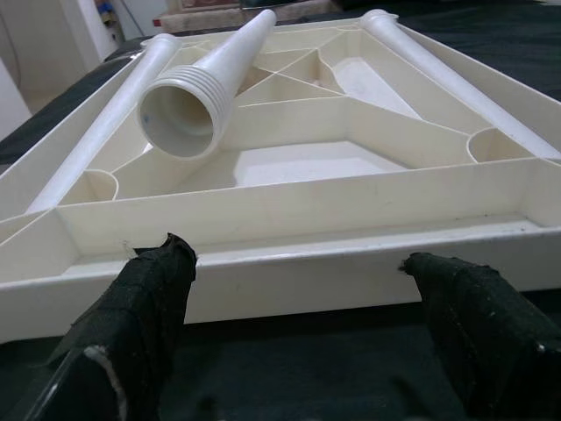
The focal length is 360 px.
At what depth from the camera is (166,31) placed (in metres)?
1.01

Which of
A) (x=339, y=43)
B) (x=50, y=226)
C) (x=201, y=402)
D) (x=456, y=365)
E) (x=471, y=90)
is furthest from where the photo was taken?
(x=339, y=43)

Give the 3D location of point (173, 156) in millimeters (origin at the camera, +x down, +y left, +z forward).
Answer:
(-32, 65, 207)

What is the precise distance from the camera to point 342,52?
1.311ft

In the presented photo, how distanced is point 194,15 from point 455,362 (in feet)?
3.68

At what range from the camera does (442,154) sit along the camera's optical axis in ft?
0.64

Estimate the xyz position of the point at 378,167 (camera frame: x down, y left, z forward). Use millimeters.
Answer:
(-27, -60, 224)

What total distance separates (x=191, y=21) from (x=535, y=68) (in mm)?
912

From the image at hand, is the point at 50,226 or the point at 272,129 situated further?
the point at 272,129

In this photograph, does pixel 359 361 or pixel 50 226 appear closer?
pixel 359 361

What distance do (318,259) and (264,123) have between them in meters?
0.14

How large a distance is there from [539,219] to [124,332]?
0.572 feet

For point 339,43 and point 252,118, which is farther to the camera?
point 339,43

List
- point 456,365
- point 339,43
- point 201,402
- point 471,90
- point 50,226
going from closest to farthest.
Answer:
point 456,365 < point 201,402 < point 50,226 < point 471,90 < point 339,43

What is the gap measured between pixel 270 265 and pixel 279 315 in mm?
26

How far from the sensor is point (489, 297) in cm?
7.1

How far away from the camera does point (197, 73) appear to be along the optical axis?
0.20 metres

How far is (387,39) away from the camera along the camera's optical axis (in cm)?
35.6

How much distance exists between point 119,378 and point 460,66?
1.043ft

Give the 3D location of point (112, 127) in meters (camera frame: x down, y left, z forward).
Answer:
(-0.059, 0.121, 0.249)

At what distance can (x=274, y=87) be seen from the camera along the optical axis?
28.5 centimetres

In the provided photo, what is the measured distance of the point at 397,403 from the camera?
118 mm

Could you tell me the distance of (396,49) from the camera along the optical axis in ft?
1.09
